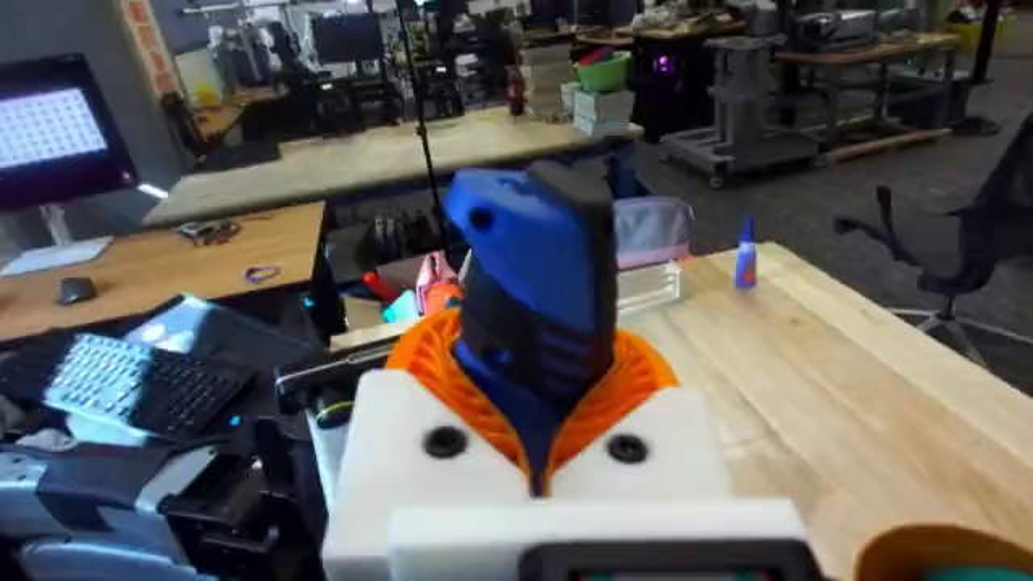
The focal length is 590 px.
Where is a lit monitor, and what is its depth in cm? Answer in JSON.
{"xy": [58, 131], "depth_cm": 167.2}
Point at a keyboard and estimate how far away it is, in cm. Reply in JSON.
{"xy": [120, 375], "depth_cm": 85.2}
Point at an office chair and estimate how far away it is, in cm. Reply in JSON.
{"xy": [969, 257], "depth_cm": 161.4}
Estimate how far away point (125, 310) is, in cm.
142.2
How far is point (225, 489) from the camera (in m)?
0.369
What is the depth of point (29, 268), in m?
1.777
